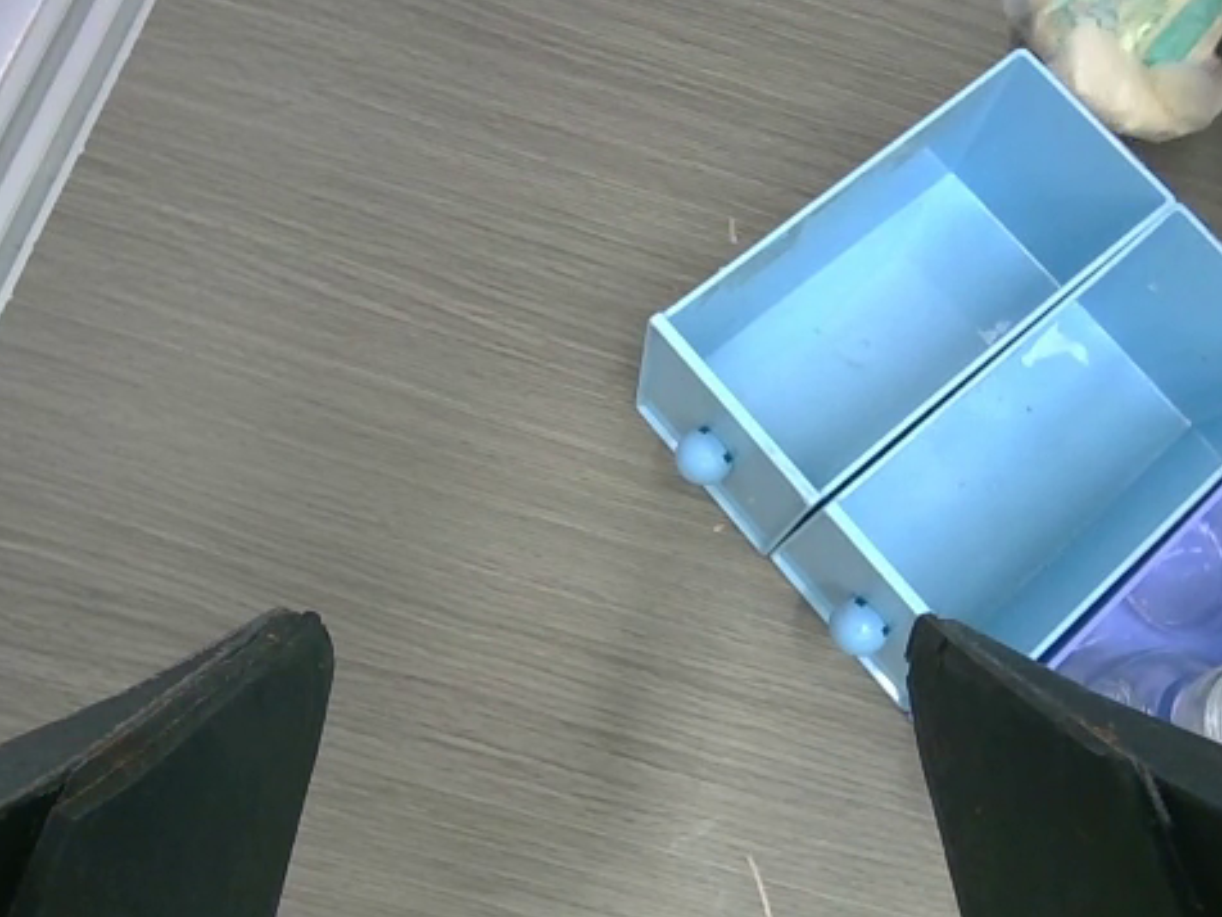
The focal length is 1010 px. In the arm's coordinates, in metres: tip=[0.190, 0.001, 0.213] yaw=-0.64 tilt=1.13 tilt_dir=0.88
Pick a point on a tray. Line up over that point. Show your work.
Tray: at (1020, 384)
Where the gripper would land: (567, 716)
Error right in the image: about 0.172 m
Error up in the image: about 0.124 m
Image right, in the arm's axes = (cos(yaw), sin(yaw)) = (cos(-0.64), sin(-0.64)) = (0.802, -0.597)
Image up, in the arm's axes = (-sin(yaw), cos(yaw)) = (0.597, 0.802)
Move = error right * image right + error up * image up = 0.172 * (0.802, -0.597) + 0.124 * (0.597, 0.802) = (0.212, -0.003) m
Target = tip + move = (0.190, 0.001) + (0.212, -0.003) = (0.402, -0.002) m
Distance to move = sqrt(0.212^2 + (-0.003)^2) = 0.212 m
Already lined up (within 0.02 m)? 0.212 >= 0.02, so no
